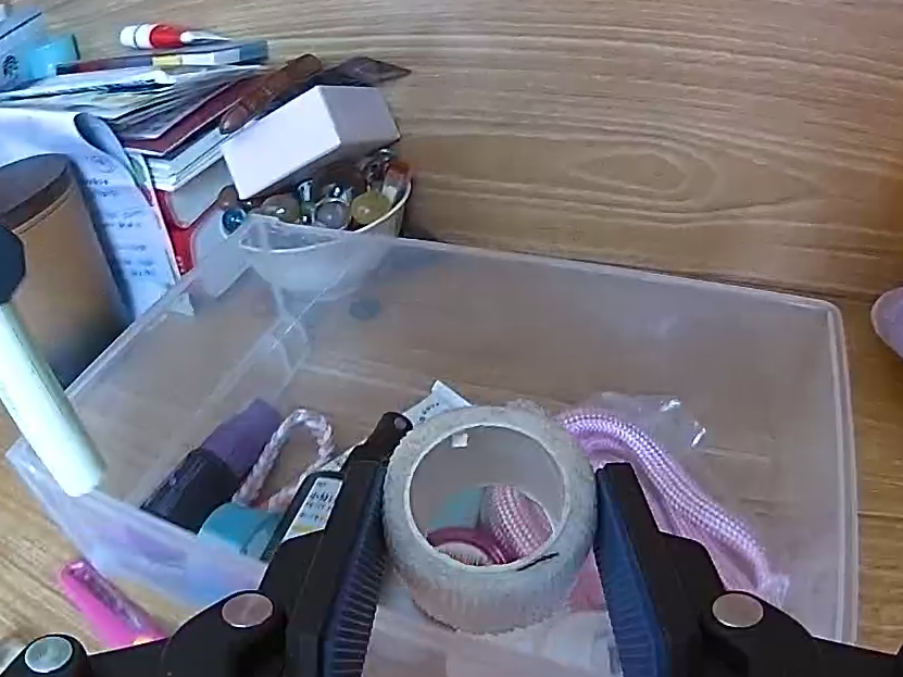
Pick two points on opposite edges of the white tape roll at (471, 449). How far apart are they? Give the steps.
Real size ≈ 4.0 cm
Edge pixels: (482, 406), (499, 632)
Size in pixels = sqrt((499 - 482)^2 + (632 - 406)^2) = 227 px
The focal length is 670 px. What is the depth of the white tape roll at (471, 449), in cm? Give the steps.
Distance from the camera = focal length * real size / size in pixels = 670 * 4.0 / 227 = 11.8 cm
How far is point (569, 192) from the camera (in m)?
0.375
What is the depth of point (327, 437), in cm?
28.3
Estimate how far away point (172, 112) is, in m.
0.322
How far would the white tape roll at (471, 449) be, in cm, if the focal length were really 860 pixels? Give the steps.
Distance from the camera = focal length * real size / size in pixels = 860 * 4.0 / 227 = 15.2 cm
